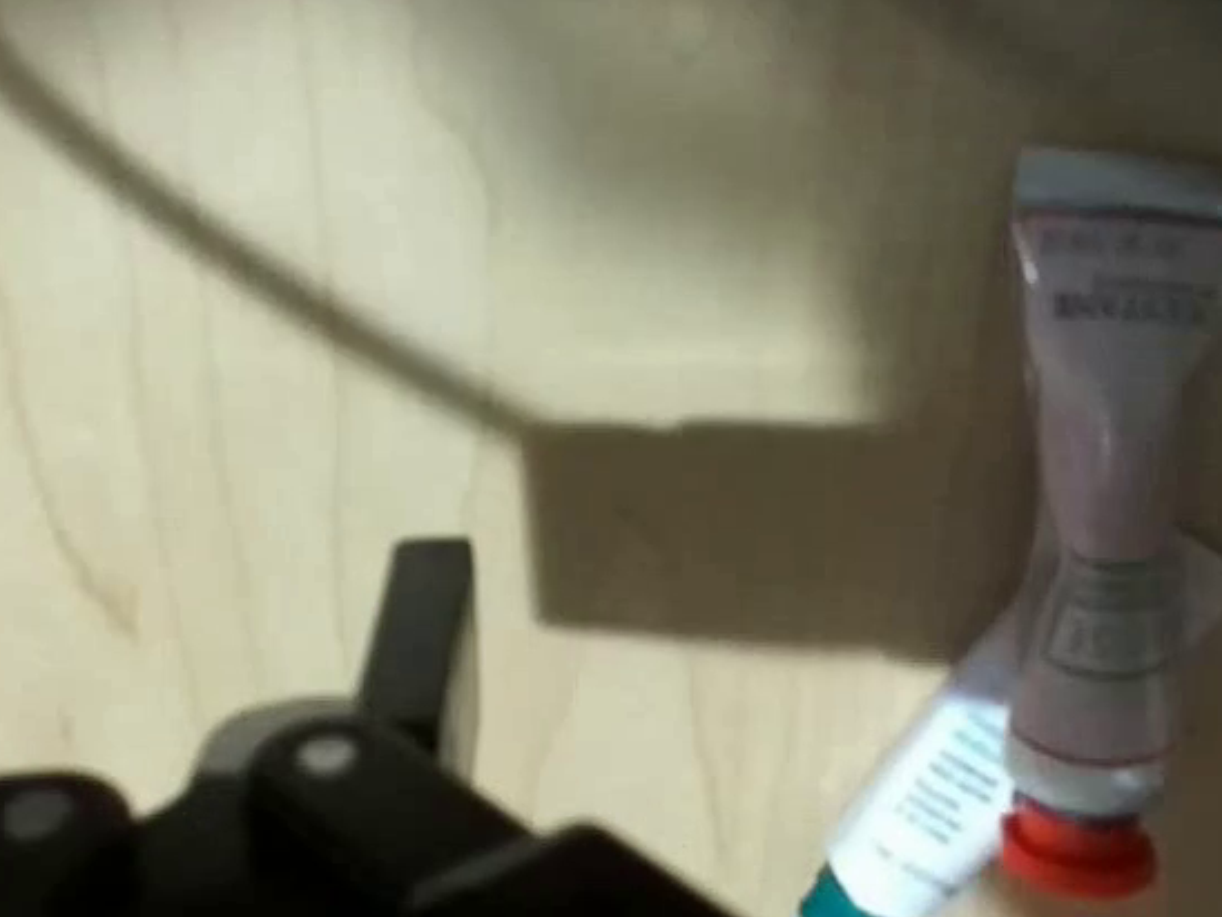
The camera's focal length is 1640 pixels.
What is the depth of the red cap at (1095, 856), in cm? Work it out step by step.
True span: about 1.6 cm
Edge pixels: (1005, 841), (1155, 866)
Span in the image = sqrt((1155 - 1005)^2 + (866 - 841)^2) = 152 px
Depth = focal length * true span / span in the image = 1640 * 1.6 / 152 = 17.3 cm
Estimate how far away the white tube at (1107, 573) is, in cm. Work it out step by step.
True span: about 7.9 cm
Edge pixels: (1069, 890), (1157, 161)
Span in the image = sqrt((1157 - 1069)^2 + (890 - 161)^2) = 734 px
Depth = focal length * true span / span in the image = 1640 * 7.9 / 734 = 17.7 cm
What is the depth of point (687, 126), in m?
0.170
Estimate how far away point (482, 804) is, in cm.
10.9
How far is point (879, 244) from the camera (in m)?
0.175
